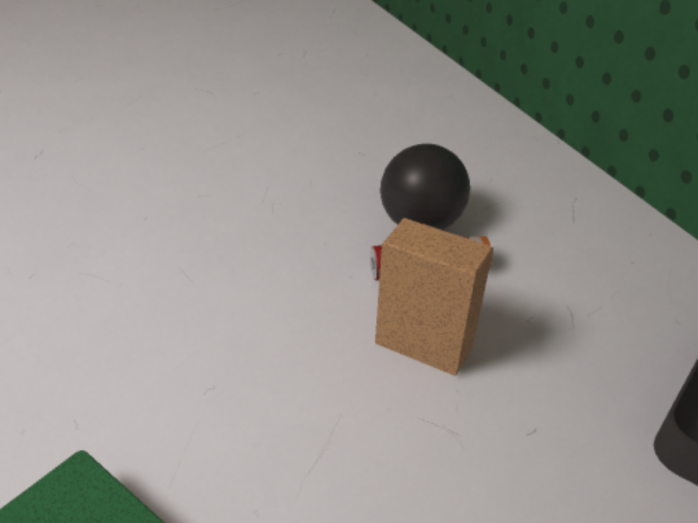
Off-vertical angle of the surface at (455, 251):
90 degrees
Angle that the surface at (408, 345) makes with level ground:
90 degrees
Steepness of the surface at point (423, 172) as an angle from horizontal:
36 degrees
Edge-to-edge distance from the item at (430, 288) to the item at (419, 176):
6.4 centimeters
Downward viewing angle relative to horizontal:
39 degrees
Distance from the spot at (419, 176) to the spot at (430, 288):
10.6 centimeters
